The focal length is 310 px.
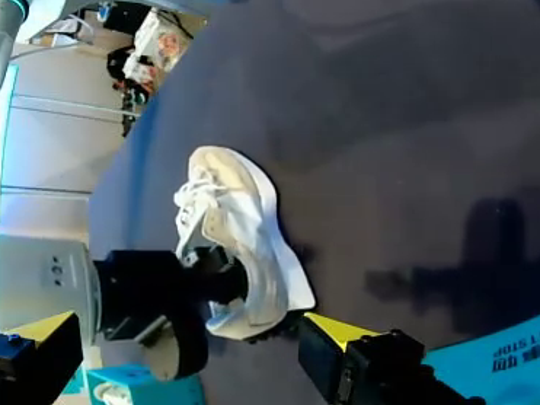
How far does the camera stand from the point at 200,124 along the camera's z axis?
547mm

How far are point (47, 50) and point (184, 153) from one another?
284.9cm

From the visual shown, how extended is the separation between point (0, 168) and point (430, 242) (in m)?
2.056

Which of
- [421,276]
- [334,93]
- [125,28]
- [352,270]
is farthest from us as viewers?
[125,28]

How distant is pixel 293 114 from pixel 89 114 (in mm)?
2625

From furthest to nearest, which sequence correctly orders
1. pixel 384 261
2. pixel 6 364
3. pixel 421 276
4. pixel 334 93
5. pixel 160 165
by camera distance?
pixel 160 165, pixel 334 93, pixel 384 261, pixel 421 276, pixel 6 364

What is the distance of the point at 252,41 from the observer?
456 millimetres

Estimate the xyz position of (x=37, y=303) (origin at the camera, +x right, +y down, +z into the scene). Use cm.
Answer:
(-14.4, 6.7, 14.7)

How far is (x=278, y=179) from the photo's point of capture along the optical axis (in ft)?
1.348

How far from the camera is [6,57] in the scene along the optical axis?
0.390 m

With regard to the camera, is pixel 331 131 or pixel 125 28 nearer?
pixel 331 131

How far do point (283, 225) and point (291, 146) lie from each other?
0.335 ft

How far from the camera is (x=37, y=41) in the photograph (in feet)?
7.182

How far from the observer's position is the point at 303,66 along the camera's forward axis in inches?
15.23

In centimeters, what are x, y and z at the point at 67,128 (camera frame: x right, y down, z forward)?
(-168.2, -64.6, 214.7)

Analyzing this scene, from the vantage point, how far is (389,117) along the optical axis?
1.003 feet

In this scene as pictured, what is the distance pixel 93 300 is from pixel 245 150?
328 mm

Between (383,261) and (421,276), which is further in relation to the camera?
(383,261)

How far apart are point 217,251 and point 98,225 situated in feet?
2.936

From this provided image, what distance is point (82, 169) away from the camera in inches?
85.26

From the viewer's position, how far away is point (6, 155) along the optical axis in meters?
1.691

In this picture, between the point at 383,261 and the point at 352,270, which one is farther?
the point at 352,270

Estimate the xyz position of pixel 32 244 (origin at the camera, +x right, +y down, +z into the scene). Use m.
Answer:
(-0.162, 0.030, 0.166)
